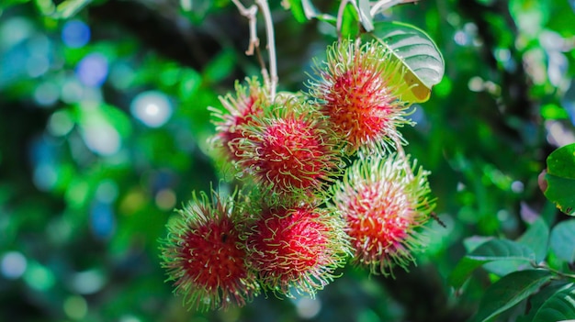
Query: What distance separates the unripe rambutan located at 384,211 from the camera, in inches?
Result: Its depth is about 21.0 in.
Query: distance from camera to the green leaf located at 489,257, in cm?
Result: Looks like 53.6 cm.
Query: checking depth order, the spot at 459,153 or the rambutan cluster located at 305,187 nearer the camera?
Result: The nearer one is the rambutan cluster located at 305,187.
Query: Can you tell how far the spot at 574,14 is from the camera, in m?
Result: Somewhere near 0.755 m.
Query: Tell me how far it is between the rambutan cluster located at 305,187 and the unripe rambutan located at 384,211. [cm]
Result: About 5.8 cm.
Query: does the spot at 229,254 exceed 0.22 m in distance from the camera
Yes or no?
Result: Yes.
